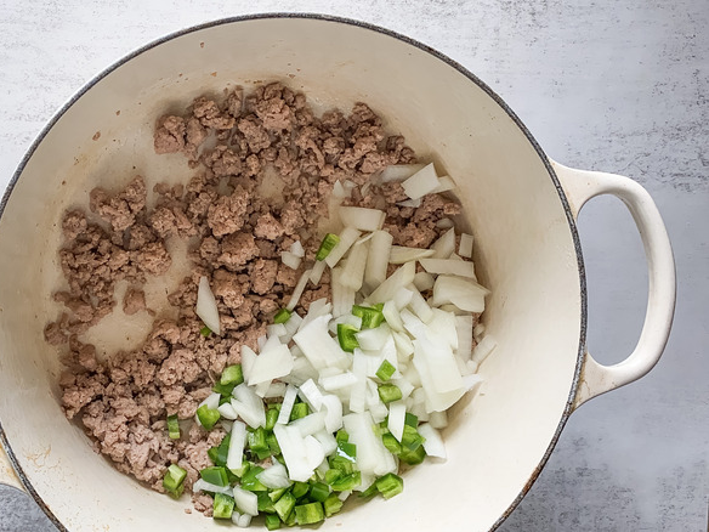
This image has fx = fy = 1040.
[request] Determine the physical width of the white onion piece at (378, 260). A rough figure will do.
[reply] 11 mm
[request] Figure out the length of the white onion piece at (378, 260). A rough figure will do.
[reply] 33 mm
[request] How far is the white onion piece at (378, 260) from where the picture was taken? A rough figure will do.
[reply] 532 mm
